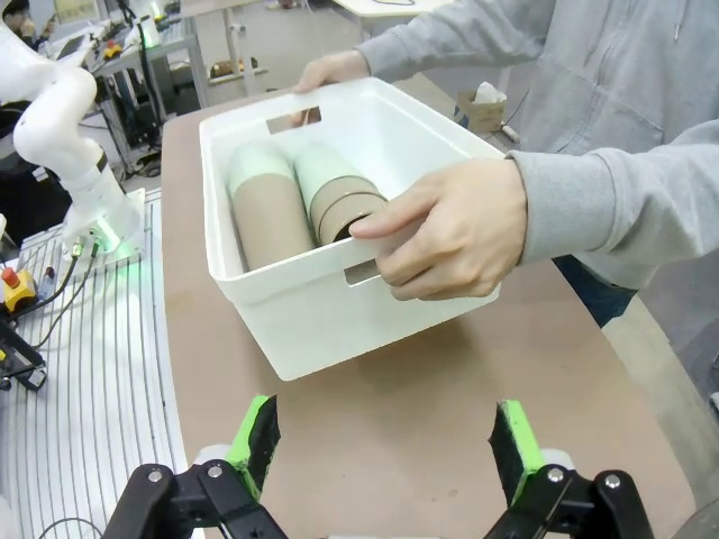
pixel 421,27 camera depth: 51.4 cm.
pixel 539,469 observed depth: 9.0 cm.
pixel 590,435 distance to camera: 44.0 cm.
